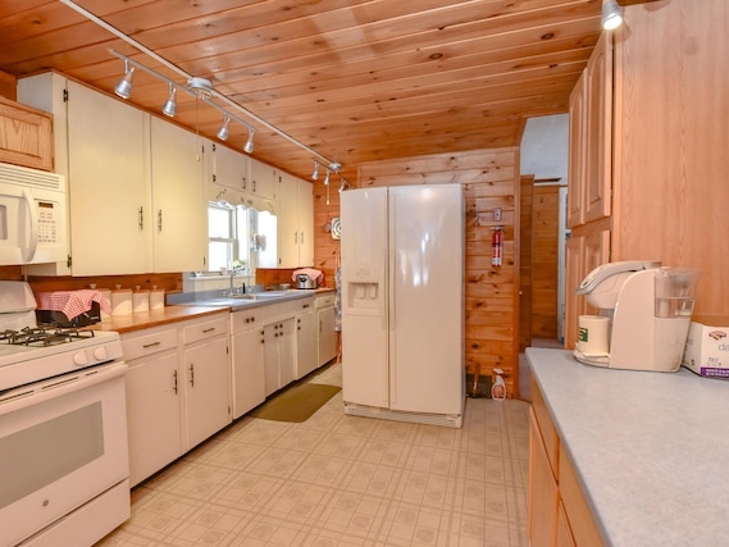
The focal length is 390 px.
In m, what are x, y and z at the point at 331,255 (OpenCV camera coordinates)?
(-0.42, -0.23, 4.90)

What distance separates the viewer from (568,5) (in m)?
1.55

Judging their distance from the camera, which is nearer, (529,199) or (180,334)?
(180,334)

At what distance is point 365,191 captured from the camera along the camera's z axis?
2951 millimetres

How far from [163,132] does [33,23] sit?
3.34ft

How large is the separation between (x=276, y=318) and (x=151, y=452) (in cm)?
145

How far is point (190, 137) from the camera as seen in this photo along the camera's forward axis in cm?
285

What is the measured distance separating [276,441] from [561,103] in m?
2.92

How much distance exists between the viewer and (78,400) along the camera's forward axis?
62.8 inches

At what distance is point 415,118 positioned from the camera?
2.76m

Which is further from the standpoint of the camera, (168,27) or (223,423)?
(223,423)

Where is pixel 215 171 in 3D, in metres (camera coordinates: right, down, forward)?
(-1.21, -0.83, 3.13)

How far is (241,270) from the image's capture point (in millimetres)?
3969

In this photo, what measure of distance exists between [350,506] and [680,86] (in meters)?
2.27

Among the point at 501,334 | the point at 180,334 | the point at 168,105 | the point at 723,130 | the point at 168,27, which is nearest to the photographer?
the point at 723,130

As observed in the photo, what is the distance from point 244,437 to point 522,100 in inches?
114

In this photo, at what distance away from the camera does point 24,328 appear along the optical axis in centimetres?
183

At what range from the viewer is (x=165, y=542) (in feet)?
5.66

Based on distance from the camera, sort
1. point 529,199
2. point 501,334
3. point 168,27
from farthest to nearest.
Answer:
point 529,199 > point 501,334 > point 168,27

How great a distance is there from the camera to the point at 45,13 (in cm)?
153

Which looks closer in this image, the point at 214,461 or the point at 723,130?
the point at 723,130

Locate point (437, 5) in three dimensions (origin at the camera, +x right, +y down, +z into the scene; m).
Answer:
(0.29, -1.06, 1.55)

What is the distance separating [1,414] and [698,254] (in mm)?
2488
